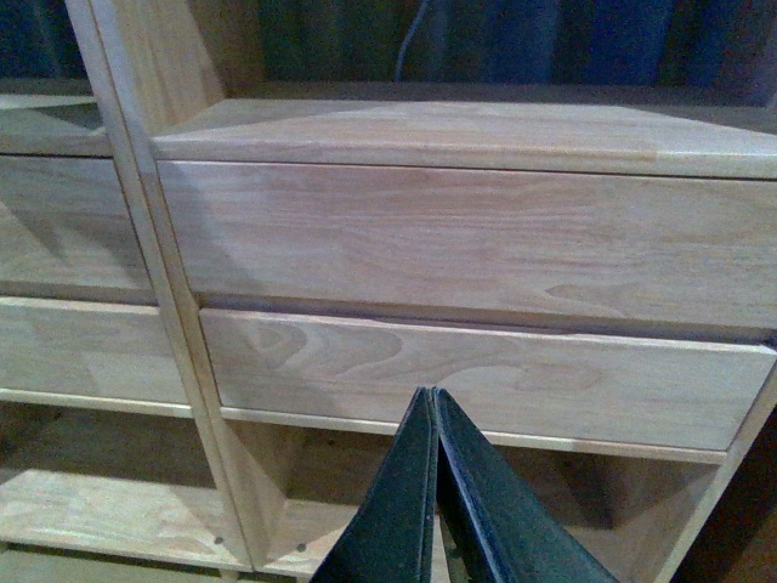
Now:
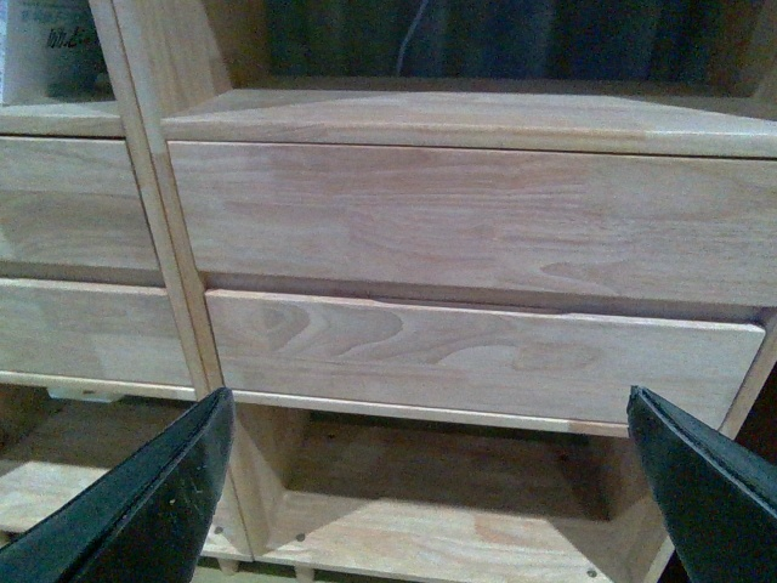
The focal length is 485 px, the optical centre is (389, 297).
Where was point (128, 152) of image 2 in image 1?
[116, 171]
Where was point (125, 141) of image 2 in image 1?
[113, 160]
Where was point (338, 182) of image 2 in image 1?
[334, 203]
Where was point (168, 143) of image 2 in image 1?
[157, 163]
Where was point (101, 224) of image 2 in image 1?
[90, 243]
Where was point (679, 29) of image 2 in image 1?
[688, 30]
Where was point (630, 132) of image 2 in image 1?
[641, 153]
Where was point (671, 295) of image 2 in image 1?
[681, 317]
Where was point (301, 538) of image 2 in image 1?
[302, 548]
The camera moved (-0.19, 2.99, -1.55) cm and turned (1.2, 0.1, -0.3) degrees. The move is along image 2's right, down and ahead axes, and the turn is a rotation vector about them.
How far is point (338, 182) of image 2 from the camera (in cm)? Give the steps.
In image 1: (334, 203)
Lens distortion: small
Without the rotation = (334, 203) rotated by (-1.2, -0.1, 0.3) degrees = (334, 213)
Shift in y = 213 - 182 = 31 px
Pixels from centre = 213 - 297 = -84 px
Depth = (focal length * move down - pixels from centre * move ahead) / shift = (485 * 2.99 - (-84) * (-1.55)) / 31 = (1450.15 - 130.2) / 31 = 1319.95 / 31 = 42.6 cm
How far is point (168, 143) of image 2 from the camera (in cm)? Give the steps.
In image 1: (157, 163)
Lens distortion: small
Without the rotation = (157, 163) rotated by (-1.2, -0.1, 0.3) degrees = (158, 173)
Shift in y = 173 - 143 = 30 px
Pixels from centre = 173 - 297 = -124 px
Depth = (focal length * move down - pixels from centre * move ahead) / shift = (485 * 2.99 - (-124) * (-1.55)) / 30 = (1450.15 - 192.2) / 30 = 1257.95 / 30 = 41.9 cm
